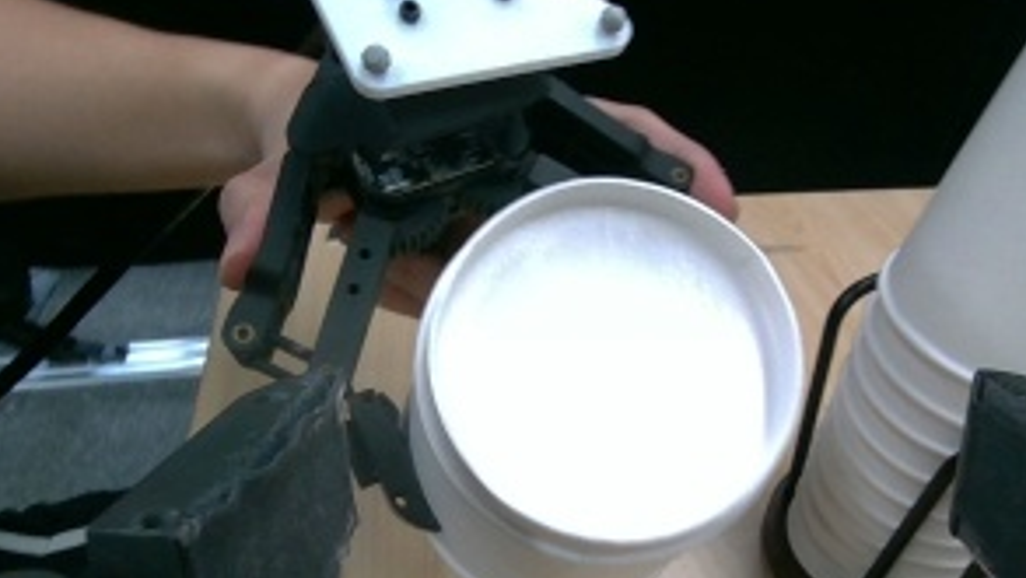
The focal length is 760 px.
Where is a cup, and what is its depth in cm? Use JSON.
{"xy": [611, 366], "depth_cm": 13.1}
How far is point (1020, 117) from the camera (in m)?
0.21
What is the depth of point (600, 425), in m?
0.13
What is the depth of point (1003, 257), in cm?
22.0
